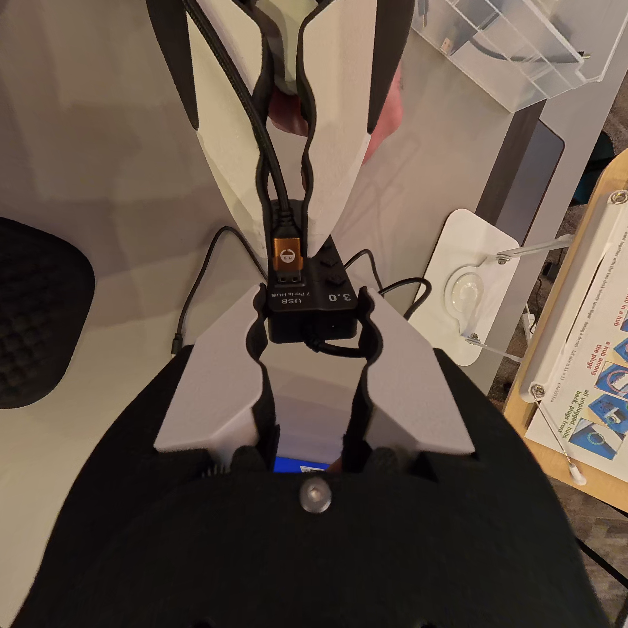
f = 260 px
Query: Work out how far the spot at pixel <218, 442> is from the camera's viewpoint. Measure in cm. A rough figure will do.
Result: 6 centimetres.
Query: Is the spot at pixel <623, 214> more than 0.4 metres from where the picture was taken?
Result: No.
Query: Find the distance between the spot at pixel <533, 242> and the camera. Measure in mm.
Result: 454 millimetres.
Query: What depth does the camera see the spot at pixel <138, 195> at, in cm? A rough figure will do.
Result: 28 centimetres.
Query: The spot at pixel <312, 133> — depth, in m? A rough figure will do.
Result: 0.10 metres.
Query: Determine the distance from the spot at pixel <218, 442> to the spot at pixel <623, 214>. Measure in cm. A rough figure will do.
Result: 38 centimetres.
